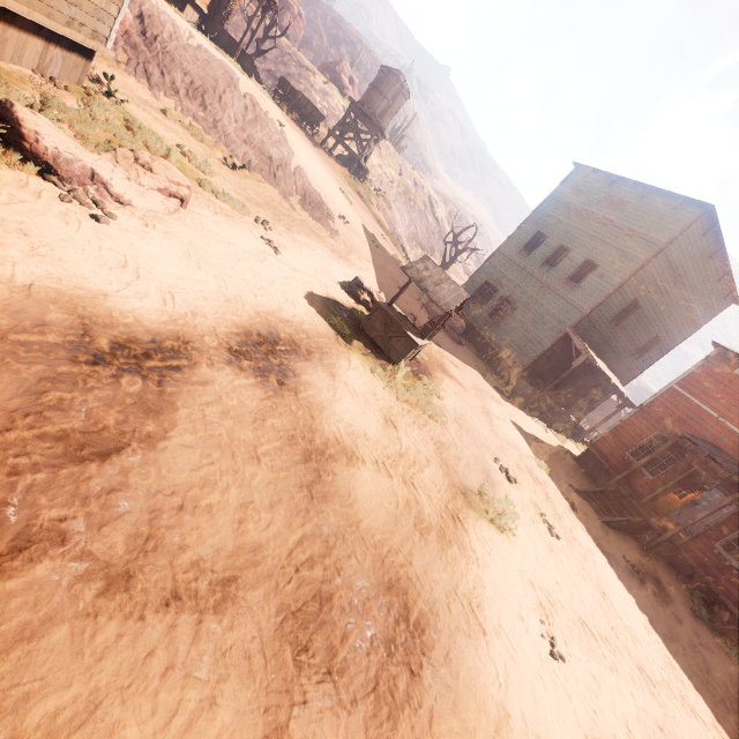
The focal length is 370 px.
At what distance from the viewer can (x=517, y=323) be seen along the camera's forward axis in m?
20.1

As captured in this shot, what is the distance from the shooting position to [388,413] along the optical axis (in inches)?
267

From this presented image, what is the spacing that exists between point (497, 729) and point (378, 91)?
1177 inches

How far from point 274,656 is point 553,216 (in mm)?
24190

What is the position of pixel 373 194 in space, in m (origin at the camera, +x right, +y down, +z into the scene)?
(0.31, -13.48, 28.47)

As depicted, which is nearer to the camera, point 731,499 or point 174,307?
point 174,307

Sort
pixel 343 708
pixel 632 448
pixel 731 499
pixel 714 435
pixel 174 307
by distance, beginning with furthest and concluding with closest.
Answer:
pixel 632 448, pixel 714 435, pixel 731 499, pixel 174 307, pixel 343 708

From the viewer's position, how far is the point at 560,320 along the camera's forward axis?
1834 centimetres

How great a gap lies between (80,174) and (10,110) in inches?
34.5

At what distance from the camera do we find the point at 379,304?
8984 mm

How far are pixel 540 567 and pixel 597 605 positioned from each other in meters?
1.70

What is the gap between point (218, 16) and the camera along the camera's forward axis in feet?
66.1

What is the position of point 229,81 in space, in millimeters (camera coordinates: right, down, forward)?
(-5194, -10666, 13680)

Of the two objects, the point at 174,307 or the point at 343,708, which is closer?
the point at 343,708

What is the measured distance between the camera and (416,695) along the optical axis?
2990 mm

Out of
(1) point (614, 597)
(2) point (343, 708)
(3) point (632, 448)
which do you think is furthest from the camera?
(3) point (632, 448)

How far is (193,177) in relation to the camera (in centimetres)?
908

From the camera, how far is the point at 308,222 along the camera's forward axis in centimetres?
1440

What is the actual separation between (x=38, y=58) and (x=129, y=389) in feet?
26.9

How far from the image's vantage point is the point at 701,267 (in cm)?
1762

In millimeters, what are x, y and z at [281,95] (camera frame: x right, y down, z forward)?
(-5513, -17117, 23062)

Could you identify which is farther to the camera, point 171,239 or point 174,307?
point 171,239

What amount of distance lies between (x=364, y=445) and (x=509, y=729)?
3.26 metres
